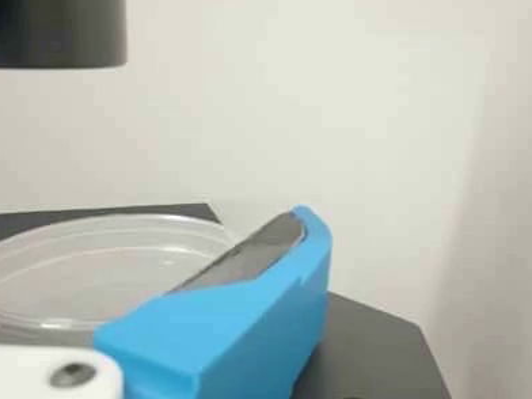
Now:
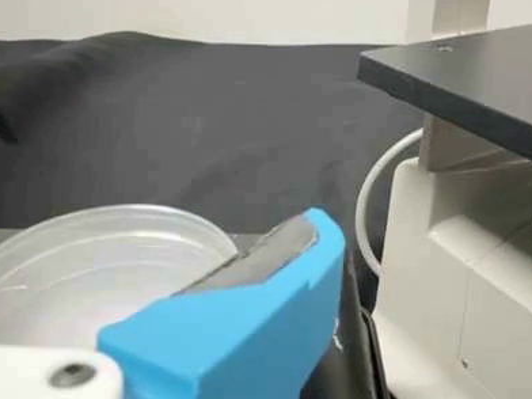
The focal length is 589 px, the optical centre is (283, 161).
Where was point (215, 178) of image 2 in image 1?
out of view
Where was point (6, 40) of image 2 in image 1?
out of view
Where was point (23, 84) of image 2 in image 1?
out of view
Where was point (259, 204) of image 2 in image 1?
out of view
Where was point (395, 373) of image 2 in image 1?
out of view
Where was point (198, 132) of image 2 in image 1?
out of view
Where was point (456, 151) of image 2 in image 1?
out of view
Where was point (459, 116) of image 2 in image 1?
out of view
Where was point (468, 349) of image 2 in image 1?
out of view
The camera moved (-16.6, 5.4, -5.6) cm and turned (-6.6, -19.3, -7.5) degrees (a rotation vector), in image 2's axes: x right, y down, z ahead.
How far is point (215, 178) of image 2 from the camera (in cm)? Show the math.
Match in image 1: out of view, so can't triangulate
Estimated depth ≈ 50.7 cm
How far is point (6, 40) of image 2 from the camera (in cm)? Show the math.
Match in image 1: out of view, so can't triangulate
Estimated depth ≈ 95.2 cm
